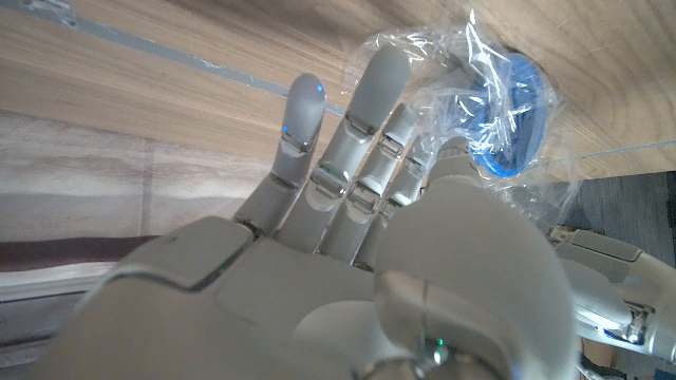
- How far is it from the spot at pixel (142, 131) over to the spot at pixel (126, 31), in inches?
- 9.5 inches
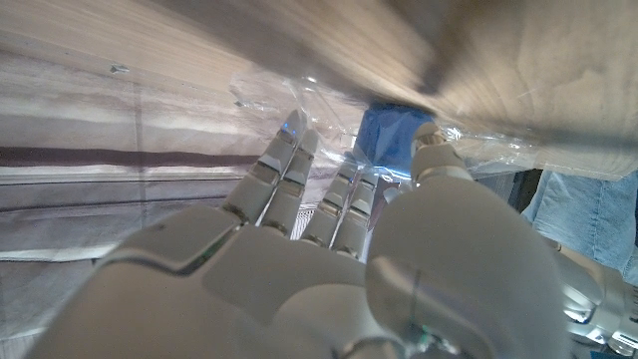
- How far is it from the wrapped bowl at pixel (392, 135) over to the spot at pixel (555, 42), in inches?
- 3.5 inches
